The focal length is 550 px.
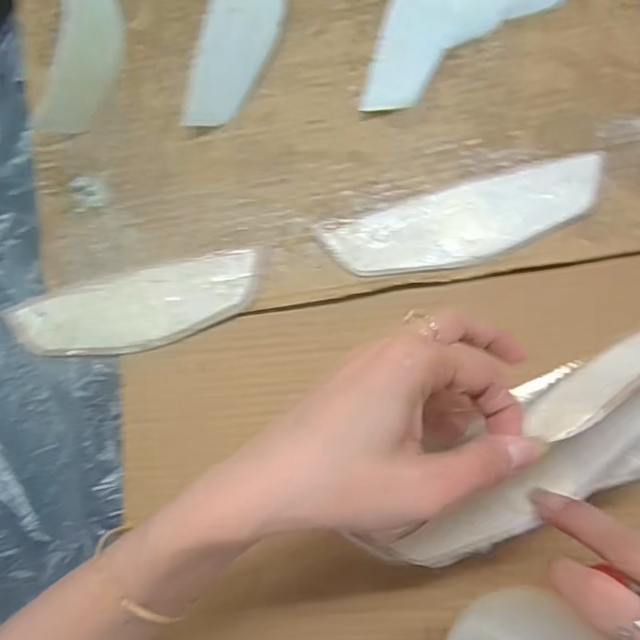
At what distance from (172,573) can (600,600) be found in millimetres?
167

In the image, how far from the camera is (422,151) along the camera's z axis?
1.218ft

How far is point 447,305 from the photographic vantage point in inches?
13.94

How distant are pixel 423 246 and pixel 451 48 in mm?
131

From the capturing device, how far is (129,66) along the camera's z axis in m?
0.396

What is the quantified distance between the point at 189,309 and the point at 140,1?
222mm

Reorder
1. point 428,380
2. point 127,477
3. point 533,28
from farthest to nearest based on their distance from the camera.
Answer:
point 533,28
point 127,477
point 428,380

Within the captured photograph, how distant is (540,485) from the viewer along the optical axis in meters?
0.268

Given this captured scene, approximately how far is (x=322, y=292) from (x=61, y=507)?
222 mm

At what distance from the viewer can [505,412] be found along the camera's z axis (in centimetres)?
23.3

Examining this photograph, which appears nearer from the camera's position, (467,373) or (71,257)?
(467,373)

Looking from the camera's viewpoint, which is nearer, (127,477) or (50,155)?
(127,477)

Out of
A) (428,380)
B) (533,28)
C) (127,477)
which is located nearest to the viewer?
(428,380)

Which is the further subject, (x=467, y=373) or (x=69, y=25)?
(x=69, y=25)

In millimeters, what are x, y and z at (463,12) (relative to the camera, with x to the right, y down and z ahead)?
(90, -191, 374)

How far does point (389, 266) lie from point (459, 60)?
141 mm

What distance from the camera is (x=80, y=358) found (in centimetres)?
35.9

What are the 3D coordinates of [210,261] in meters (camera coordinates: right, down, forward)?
(-0.072, -0.036, 0.361)

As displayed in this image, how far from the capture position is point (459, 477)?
0.201m

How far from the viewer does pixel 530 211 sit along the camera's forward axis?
0.350 meters

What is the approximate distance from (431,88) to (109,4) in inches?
8.64

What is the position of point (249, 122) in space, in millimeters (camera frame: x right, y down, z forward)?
(-48, -129, 381)

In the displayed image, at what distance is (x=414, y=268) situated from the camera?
0.355 m
